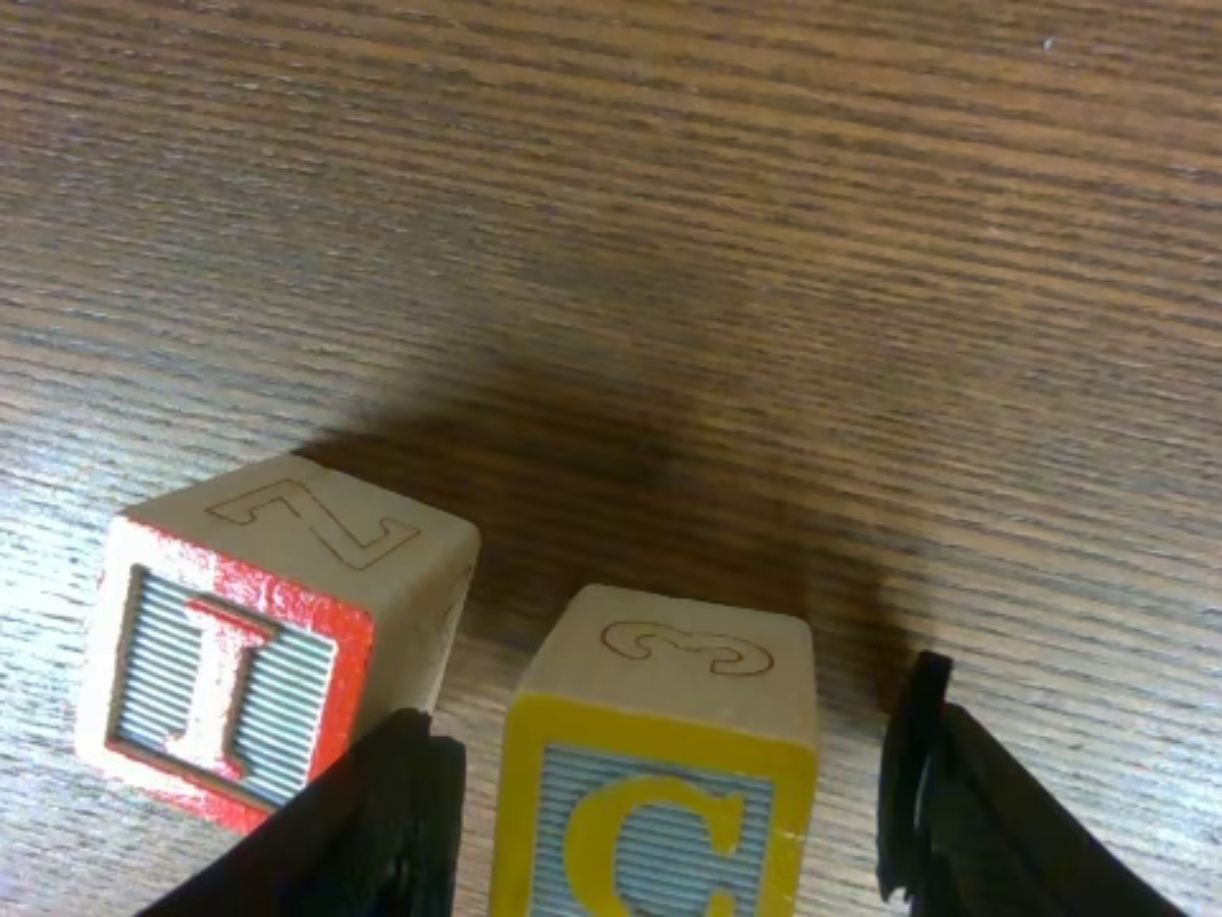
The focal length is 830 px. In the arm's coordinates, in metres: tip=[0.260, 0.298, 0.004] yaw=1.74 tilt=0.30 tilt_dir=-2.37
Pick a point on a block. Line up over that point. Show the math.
Block: pixel (663, 717)
Where the gripper would land: (623, 760)
Error right in the image ≈ 0.006 m
Error up in the image ≈ 0.014 m
Image right, in the arm's axes = (cos(yaw), sin(yaw)) = (cos(1.74), sin(1.74)) = (-0.168, 0.986)
Image up, in the arm's axes = (-sin(yaw), cos(yaw)) = (-0.986, -0.168)
Move = error right × image right + error up × image up = 0.006 × (-0.168, 0.986) + 0.014 × (-0.986, -0.168) = (-0.015, 0.004) m
New position = tip + move = (0.260, 0.298) + (-0.015, 0.004) = (0.245, 0.302) m
Distance to move = √((-0.015)² + 0.004²) = 0.016 m
Already lined up (within 0.02 m)? 0.016 < 0.02, so yes
